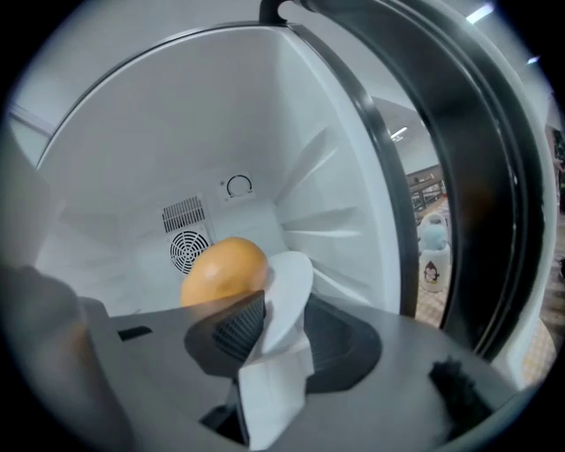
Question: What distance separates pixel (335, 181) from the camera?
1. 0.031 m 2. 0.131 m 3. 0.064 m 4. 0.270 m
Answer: 3.

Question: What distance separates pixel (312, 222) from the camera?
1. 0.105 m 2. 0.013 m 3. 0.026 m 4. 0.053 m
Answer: 1.

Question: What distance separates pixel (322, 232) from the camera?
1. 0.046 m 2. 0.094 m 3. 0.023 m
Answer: 2.

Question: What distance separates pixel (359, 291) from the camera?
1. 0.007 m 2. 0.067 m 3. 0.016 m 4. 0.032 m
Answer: 2.

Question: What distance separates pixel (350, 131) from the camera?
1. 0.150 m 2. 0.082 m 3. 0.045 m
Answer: 3.

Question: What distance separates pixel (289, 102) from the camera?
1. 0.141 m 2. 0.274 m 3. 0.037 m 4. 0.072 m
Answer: 4.

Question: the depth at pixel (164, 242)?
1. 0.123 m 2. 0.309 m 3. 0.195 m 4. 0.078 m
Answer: 3.

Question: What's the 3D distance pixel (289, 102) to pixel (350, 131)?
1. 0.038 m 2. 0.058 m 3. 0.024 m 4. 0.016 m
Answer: 2.

